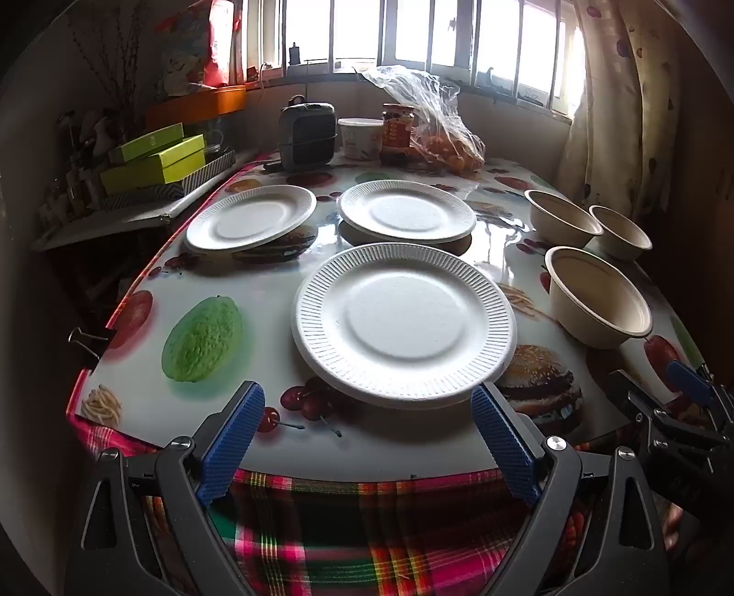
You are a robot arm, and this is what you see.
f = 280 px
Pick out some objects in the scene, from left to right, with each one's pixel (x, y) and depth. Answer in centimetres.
green box: [174, 163], 42.8 cm
orange box: [207, 104], 48.5 cm
white paper plate: [251, 218], 33.1 cm
black speaker: [307, 134], 44.0 cm
white plastic tub: [361, 138], 52.6 cm
white paper plate: [387, 209], 35.2 cm
white paper plate: [397, 325], 21.3 cm
glass jar: [398, 119], 46.6 cm
clear plastic bag: [439, 135], 51.5 cm
beige paper bowl: [555, 218], 27.7 cm

